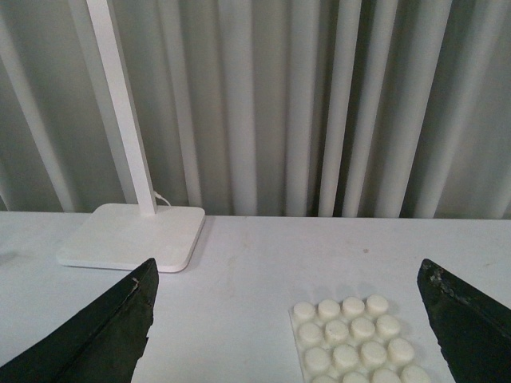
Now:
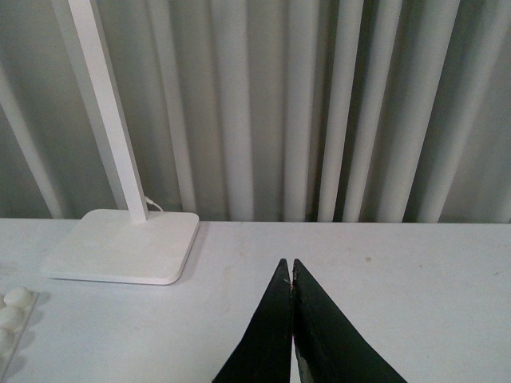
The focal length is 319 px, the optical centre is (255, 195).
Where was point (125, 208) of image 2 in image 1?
[135, 202]
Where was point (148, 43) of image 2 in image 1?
[158, 46]
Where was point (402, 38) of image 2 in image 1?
[397, 42]
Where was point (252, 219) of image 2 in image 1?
[255, 213]
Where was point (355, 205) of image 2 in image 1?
[354, 201]
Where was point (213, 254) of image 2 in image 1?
[218, 246]
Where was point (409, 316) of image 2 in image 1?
[403, 302]
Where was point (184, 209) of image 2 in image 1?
[190, 204]
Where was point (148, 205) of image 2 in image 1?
[157, 199]
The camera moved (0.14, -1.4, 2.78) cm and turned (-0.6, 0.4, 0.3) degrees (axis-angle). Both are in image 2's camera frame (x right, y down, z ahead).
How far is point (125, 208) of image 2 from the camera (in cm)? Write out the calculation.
Match in image 1: (135, 202)
Lens distortion: small
With the camera's turn undone = (135, 202) rotated by (0.6, -0.4, -0.3) degrees = (133, 199)
Disparity in y = 199 − 208 = -9 px, too small to triangulate
Depth ≈ 60.6 cm
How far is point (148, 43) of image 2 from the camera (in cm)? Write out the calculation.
Match in image 1: (158, 46)
Lens distortion: small
With the camera's turn undone = (158, 46) rotated by (0.6, -0.4, -0.3) degrees = (154, 42)
Disparity in x = 154 − 148 = 6 px, too small to triangulate
Depth ≈ 48.3 cm
